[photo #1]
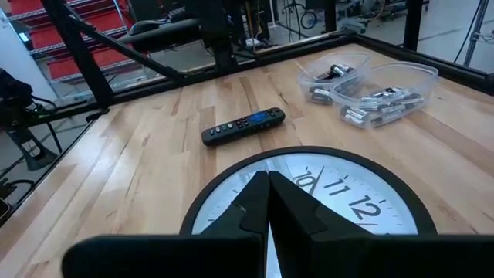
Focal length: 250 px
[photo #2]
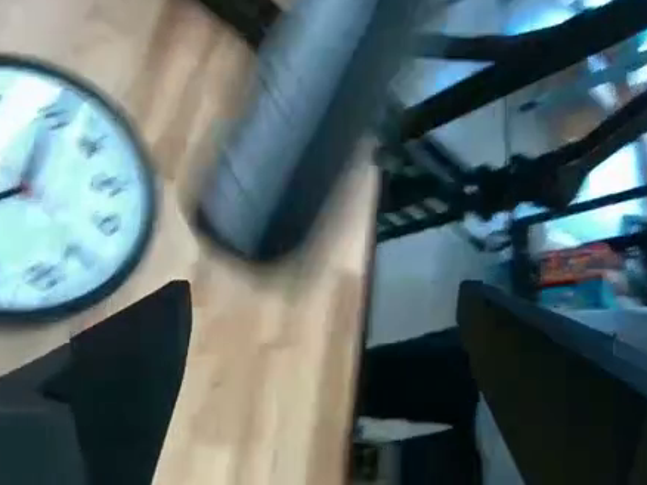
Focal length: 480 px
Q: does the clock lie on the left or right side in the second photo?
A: Left.
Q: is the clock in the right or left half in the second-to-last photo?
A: Right.
